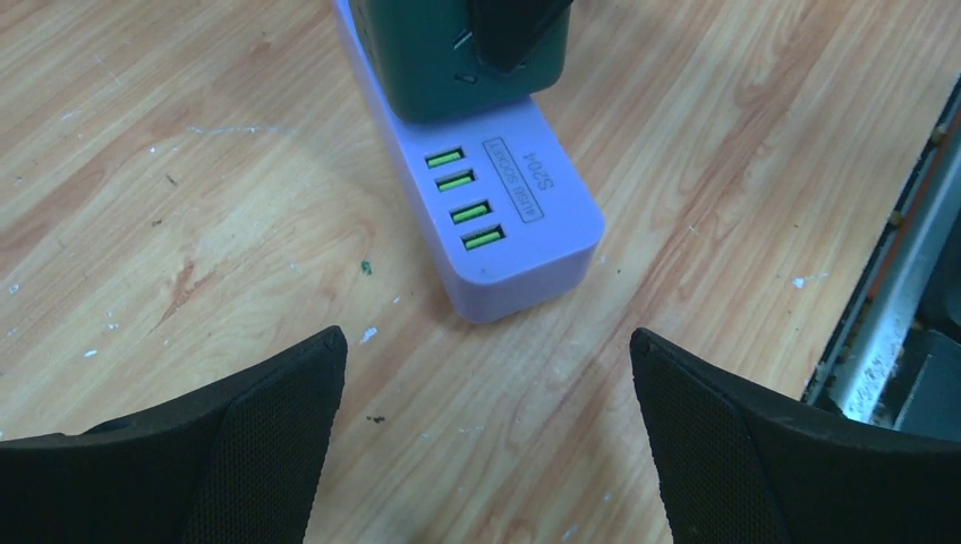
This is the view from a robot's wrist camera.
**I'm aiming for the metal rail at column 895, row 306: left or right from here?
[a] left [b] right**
b

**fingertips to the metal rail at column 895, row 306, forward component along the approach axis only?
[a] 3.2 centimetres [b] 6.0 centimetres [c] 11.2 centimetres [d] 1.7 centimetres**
a

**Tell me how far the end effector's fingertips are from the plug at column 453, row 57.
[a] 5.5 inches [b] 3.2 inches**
b

